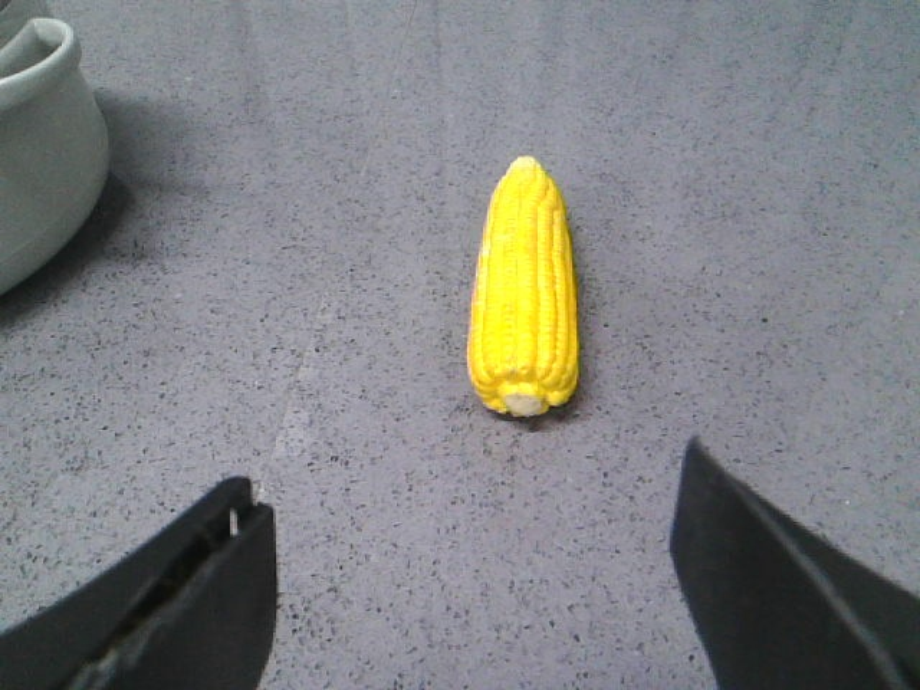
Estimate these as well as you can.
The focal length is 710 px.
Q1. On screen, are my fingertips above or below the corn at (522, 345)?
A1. Below.

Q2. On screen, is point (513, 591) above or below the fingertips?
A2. Below.

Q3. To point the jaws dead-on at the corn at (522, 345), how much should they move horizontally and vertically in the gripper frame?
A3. Right by 0.025 meters, then down by 0.044 meters.

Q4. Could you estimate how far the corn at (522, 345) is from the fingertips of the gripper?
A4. Roughly 0.195 meters.

